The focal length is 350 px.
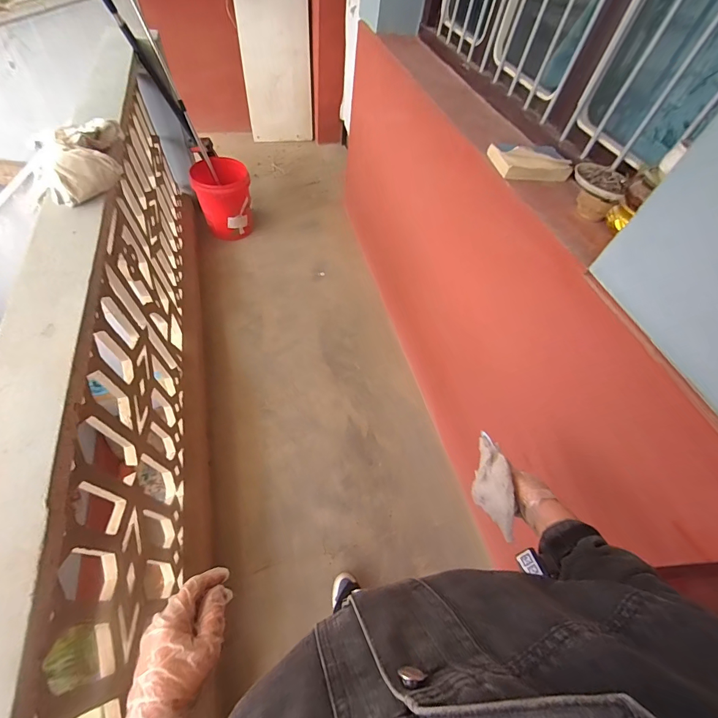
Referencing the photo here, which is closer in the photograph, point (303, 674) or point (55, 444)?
point (303, 674)

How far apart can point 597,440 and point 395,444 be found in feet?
2.982

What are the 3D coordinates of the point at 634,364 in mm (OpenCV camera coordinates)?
(565, 11, 712)

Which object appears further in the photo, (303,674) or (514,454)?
(514,454)

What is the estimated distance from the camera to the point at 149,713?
12.67 inches

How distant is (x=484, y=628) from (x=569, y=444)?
0.834 m

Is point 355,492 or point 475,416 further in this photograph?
point 355,492

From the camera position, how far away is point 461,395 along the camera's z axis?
1424 mm

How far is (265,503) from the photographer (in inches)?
57.32

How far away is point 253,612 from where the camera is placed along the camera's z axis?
4.039 feet

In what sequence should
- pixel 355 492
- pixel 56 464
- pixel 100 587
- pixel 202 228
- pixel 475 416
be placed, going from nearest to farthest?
pixel 56 464, pixel 100 587, pixel 475 416, pixel 355 492, pixel 202 228

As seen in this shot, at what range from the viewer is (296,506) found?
1.456m

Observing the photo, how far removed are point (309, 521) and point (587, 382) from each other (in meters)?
1.132

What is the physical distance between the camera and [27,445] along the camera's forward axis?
1.830 ft

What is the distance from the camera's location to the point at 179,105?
2059mm

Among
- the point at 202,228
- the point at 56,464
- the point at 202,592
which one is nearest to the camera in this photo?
the point at 202,592

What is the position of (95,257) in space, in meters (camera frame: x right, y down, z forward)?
(-0.632, -0.243, 0.834)

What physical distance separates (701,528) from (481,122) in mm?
1391

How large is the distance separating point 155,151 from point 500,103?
185.5 cm

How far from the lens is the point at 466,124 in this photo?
131.3 cm

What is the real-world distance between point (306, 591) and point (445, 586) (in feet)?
4.061

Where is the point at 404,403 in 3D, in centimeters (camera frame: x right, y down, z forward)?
(22.2, 21.9, 171.8)

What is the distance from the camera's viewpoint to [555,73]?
115.5cm
